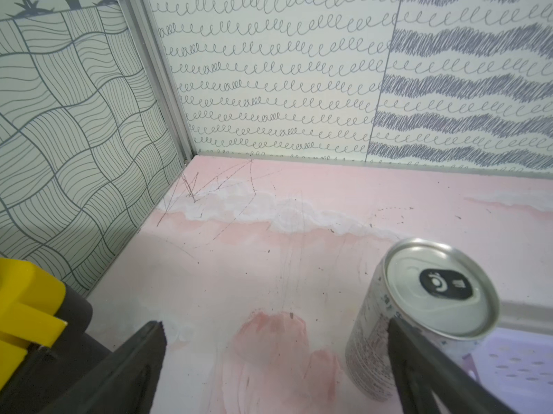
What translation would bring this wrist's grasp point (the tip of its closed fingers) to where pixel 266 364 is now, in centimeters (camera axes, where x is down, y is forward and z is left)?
(9.6, 13.5, 1.0)

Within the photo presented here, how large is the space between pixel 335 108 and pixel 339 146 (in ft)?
0.242

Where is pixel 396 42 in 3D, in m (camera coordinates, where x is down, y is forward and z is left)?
(-0.227, 0.338, -0.177)

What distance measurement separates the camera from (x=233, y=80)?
425 millimetres

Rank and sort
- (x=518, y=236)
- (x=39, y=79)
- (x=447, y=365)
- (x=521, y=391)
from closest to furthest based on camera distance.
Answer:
(x=447, y=365)
(x=521, y=391)
(x=39, y=79)
(x=518, y=236)

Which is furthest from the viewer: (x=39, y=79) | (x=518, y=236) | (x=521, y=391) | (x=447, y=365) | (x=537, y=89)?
(x=537, y=89)

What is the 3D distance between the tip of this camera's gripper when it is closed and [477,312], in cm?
10.0

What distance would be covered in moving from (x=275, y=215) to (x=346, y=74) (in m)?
0.246

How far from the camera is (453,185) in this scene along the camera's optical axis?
0.388 metres

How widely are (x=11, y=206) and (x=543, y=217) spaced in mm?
669

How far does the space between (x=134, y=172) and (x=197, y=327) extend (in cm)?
29.1

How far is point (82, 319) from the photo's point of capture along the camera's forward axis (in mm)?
160

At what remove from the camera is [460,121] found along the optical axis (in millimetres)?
388

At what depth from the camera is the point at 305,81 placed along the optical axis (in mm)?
400

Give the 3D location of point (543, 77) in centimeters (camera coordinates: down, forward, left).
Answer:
(-17.4, 32.9, -38.2)

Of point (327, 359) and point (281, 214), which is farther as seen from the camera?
point (281, 214)

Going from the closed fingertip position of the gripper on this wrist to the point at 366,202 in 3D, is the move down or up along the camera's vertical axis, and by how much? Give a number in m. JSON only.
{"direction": "up", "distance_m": 0.055}

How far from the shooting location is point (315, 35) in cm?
35.3

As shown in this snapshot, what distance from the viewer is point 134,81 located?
39.5cm

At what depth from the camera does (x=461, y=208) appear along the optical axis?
1.156ft

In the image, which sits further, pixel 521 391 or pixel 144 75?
pixel 144 75

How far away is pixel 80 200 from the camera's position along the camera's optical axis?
0.324 m

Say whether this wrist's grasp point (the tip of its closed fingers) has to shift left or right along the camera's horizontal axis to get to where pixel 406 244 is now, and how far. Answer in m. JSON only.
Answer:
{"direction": "right", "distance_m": 0.079}

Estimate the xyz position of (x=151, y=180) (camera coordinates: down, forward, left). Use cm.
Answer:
(-5.0, 46.0, 24.7)

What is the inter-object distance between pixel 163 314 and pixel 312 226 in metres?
0.219

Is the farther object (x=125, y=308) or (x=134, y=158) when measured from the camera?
(x=134, y=158)

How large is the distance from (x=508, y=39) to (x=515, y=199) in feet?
0.701
